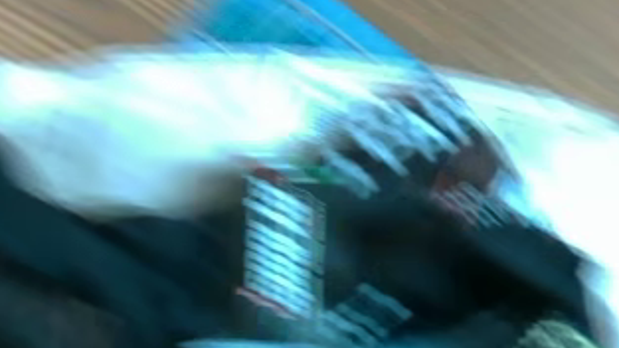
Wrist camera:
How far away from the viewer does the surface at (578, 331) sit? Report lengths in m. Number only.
0.195
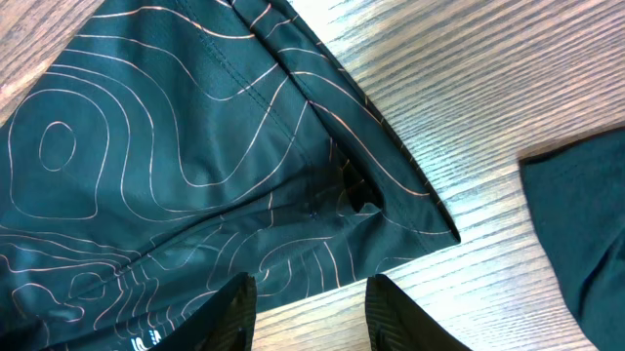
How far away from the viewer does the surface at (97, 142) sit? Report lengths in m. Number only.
0.171
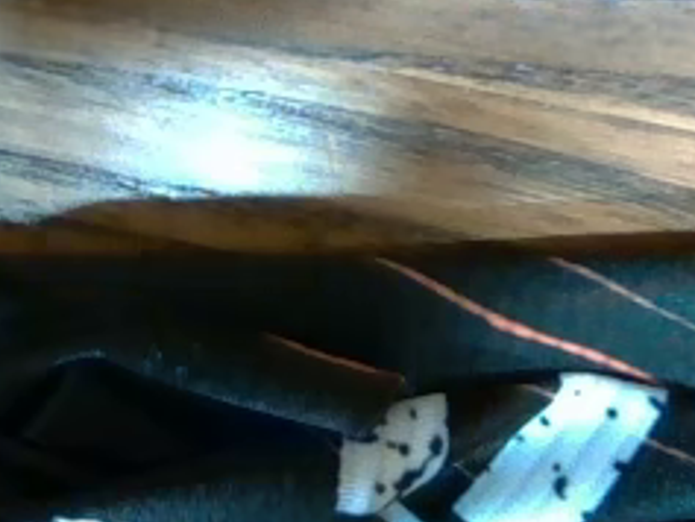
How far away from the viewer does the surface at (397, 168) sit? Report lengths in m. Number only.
0.082
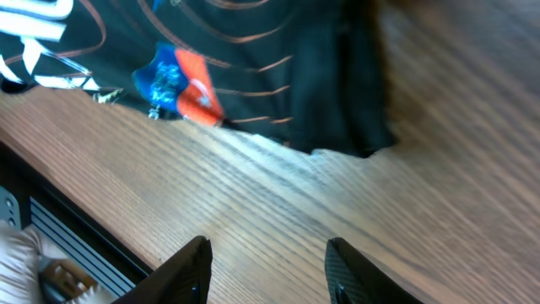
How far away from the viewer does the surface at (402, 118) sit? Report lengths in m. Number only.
0.106
